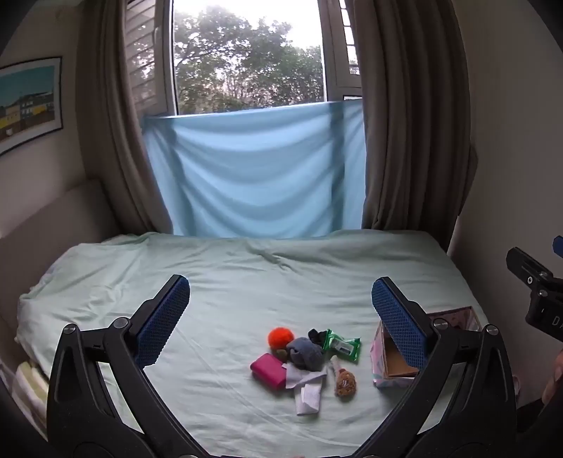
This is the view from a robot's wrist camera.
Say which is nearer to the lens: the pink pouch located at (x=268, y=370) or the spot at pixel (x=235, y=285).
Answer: That's the pink pouch located at (x=268, y=370).
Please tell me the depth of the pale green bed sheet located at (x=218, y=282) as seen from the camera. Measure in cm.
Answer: 81.0 centimetres, roughly.
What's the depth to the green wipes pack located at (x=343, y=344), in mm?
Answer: 500 millimetres.
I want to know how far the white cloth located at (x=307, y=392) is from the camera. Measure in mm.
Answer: It's 387 millimetres away.
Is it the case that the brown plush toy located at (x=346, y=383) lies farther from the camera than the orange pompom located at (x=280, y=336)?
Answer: No
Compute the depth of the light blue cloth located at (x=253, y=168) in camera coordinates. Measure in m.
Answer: Its depth is about 1.140 metres.
